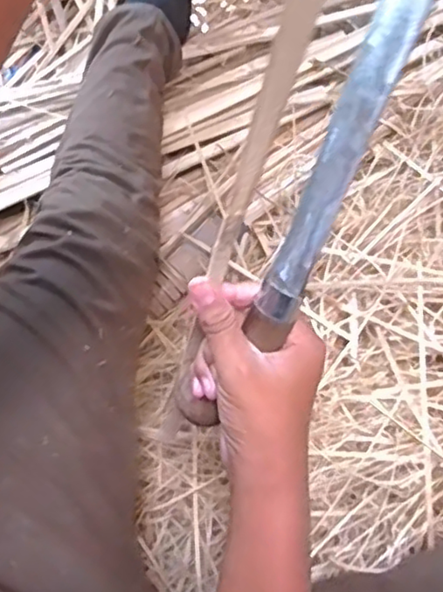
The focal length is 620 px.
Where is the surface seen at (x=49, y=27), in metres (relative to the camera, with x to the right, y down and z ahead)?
(-0.266, -0.416, 0.921)

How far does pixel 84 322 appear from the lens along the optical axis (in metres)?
0.521

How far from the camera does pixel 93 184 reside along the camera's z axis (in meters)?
0.600

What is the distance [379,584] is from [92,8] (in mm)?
819

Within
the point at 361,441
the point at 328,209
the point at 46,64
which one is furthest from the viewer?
the point at 46,64

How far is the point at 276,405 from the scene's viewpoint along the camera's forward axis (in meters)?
0.394

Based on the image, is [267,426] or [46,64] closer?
[267,426]

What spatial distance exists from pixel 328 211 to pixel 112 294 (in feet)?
0.836

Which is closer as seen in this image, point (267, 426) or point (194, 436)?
point (267, 426)

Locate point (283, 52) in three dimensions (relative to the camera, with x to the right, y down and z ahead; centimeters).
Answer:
(2.8, -10.8, 27.3)

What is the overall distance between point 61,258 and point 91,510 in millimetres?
215

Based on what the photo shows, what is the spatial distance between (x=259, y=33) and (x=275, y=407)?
0.674 m

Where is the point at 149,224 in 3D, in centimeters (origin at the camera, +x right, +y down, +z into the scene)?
(-7.4, -7.5, 63.7)

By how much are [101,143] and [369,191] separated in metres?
0.380

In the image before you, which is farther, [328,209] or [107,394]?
[107,394]

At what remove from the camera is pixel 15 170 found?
31.26 inches

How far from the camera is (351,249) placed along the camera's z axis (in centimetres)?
81.4

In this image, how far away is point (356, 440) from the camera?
0.659 m

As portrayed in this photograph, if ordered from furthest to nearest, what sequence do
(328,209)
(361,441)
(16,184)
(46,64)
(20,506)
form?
(46,64)
(16,184)
(361,441)
(20,506)
(328,209)

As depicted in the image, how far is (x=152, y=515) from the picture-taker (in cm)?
66.9

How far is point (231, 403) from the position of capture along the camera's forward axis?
39.1cm

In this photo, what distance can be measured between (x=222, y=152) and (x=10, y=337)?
458 millimetres

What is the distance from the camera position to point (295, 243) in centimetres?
38.5
